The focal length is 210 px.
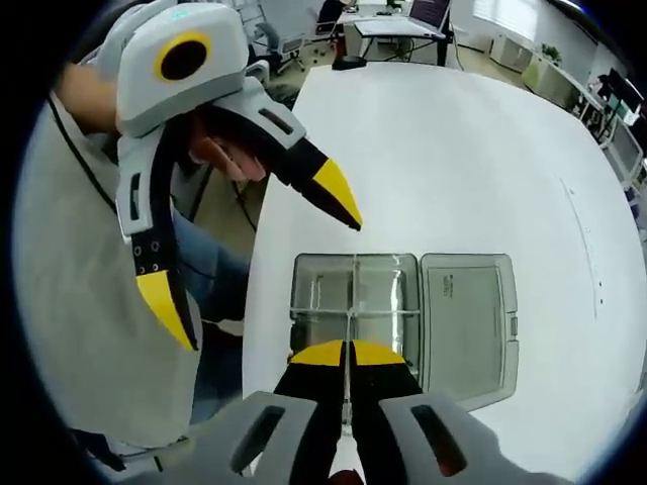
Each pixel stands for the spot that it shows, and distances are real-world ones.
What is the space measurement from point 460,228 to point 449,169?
102 millimetres

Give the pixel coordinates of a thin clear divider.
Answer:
(348, 389)

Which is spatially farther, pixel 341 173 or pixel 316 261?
pixel 316 261

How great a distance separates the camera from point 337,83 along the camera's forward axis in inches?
16.60

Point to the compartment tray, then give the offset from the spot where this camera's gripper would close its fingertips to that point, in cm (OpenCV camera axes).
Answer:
(324, 288), offset (-2.9, -0.6, 10.9)

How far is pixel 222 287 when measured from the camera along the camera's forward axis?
37.8 cm

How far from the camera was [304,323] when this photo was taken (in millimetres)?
211

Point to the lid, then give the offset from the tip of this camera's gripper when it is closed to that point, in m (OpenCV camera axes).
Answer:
[467,313], offset (0.122, 0.016, 0.058)

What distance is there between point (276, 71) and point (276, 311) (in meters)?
3.170

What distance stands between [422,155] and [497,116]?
289mm

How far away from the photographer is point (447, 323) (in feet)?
0.604

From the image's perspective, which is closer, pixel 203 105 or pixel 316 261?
pixel 203 105

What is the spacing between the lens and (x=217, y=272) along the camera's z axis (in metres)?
0.364

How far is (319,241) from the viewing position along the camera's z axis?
261 millimetres

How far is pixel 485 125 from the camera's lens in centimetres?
31.2

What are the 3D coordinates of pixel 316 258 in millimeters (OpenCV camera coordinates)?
(-22, 13, 206)

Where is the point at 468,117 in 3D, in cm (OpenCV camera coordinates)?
(26.8, -26.5, 32.5)

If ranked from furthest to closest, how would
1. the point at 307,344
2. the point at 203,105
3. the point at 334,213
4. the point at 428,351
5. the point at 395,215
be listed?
the point at 395,215 > the point at 307,344 > the point at 428,351 > the point at 334,213 > the point at 203,105

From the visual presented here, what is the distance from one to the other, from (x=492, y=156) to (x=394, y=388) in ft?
1.288

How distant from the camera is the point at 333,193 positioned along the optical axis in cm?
12.7
